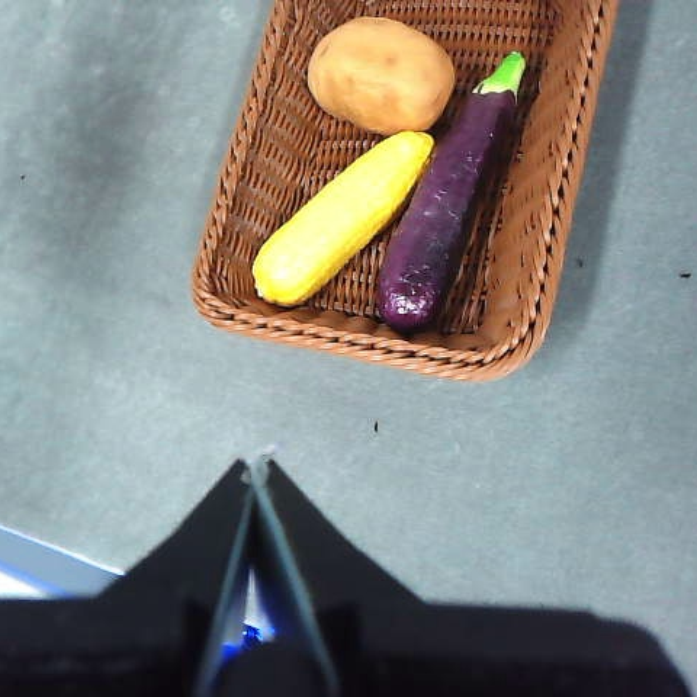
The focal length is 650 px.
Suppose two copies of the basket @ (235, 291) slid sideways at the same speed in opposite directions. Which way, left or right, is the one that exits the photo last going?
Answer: right
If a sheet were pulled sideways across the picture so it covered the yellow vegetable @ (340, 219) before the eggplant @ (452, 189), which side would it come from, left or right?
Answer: left
